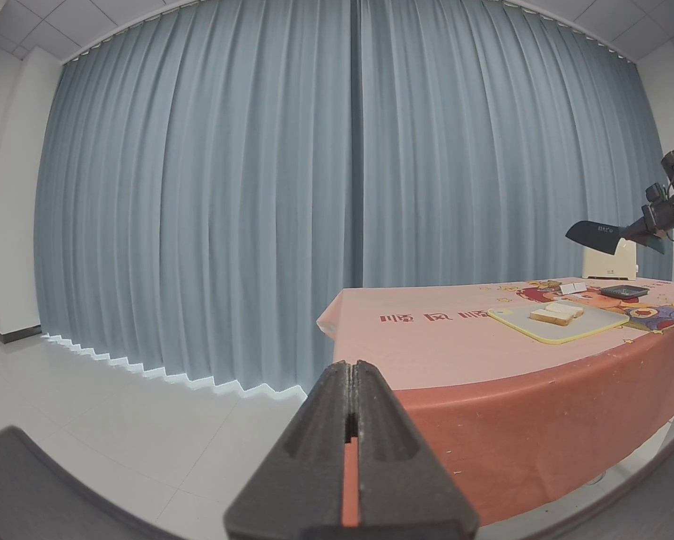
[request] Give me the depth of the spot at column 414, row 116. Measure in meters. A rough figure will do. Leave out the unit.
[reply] 1.21
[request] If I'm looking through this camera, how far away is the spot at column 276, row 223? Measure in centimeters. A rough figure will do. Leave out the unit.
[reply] 131
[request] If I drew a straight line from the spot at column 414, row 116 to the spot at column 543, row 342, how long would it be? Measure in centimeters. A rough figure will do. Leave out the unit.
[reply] 135
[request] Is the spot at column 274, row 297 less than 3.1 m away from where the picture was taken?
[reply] yes
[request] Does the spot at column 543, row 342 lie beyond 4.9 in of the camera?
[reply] yes
